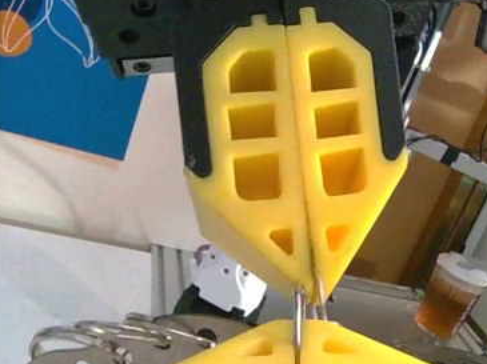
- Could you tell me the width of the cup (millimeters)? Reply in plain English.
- The cup measures 79 mm across.
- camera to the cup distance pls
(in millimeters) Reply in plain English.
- From where the picture was taken, the cup is about 839 mm away.
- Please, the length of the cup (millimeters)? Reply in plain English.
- The overall length of the cup works out to 142 mm.
